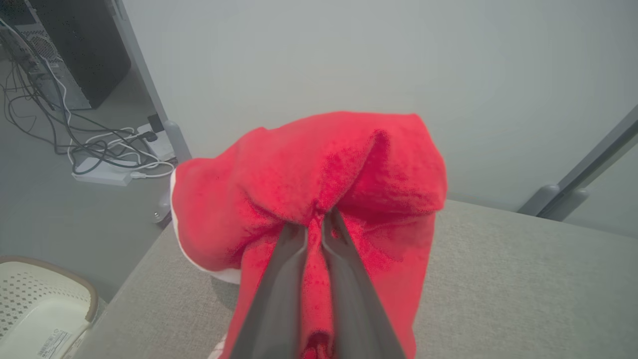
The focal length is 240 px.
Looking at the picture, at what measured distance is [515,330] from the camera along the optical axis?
20.9 cm

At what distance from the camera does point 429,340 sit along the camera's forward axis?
0.662 feet

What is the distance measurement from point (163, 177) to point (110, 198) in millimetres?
167

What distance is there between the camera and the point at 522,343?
0.202 metres

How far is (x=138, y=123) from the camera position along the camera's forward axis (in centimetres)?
103.5

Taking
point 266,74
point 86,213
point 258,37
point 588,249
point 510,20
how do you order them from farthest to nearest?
1. point 86,213
2. point 266,74
3. point 258,37
4. point 510,20
5. point 588,249

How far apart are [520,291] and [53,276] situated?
788 millimetres

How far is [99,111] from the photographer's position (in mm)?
1062

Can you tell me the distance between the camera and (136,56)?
1.587 ft

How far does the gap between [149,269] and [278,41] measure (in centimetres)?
39.9

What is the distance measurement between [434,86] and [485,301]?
1.182ft

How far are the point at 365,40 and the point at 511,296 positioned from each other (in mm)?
407

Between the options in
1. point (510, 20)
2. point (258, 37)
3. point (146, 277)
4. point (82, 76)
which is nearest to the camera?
point (146, 277)

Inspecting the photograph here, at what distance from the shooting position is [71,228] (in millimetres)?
686

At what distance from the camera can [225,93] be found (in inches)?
20.36

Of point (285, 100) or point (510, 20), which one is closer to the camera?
point (510, 20)

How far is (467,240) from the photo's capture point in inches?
11.00

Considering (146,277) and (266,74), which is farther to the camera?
(266,74)

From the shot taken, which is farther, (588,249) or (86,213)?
(86,213)

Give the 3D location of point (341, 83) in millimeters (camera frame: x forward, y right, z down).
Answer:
(457, 39, -203)

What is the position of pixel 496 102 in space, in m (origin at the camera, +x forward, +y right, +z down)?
(0.431, 0.317, -0.160)

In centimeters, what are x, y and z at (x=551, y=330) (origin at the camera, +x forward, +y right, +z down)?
(20.9, 20.8, 12.6)

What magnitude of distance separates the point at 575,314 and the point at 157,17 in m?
0.719
